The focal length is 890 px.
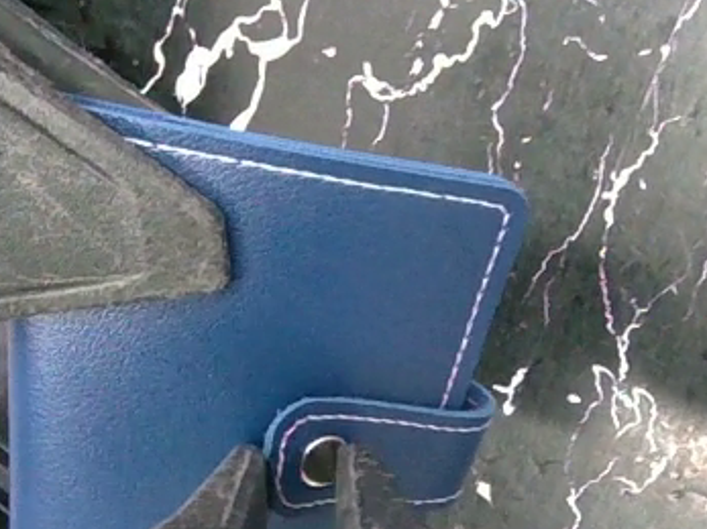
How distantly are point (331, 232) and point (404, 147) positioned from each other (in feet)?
0.506

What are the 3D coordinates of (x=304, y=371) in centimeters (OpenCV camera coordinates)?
(-0.8, 1.8, 14.5)

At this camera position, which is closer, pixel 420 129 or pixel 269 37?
pixel 420 129

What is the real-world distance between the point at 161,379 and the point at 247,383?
1.4 centimetres

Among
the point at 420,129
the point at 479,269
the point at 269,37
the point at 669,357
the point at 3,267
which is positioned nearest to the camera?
the point at 3,267

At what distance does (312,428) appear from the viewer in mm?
145

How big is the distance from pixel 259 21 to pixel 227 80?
0.023 meters

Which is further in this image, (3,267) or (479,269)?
(479,269)

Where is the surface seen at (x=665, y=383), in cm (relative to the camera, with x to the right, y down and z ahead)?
(8.9, 3.4, 25.0)

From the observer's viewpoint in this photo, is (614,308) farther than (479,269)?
Yes

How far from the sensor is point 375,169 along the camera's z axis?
13.7 cm

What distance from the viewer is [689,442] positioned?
248 mm

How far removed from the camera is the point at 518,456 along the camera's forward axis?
0.272 m

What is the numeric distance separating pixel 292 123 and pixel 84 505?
0.613ft

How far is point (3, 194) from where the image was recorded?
12.4cm

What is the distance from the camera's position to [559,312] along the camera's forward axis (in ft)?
0.869

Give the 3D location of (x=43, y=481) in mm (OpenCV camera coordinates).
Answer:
(-51, 36, 142)

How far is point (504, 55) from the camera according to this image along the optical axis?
0.888 ft

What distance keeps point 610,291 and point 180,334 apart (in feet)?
0.514

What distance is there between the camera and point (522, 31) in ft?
0.878

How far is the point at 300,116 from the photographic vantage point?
30.6 cm

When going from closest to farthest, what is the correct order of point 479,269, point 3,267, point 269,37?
point 3,267 < point 479,269 < point 269,37

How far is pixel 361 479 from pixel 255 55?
0.220 metres
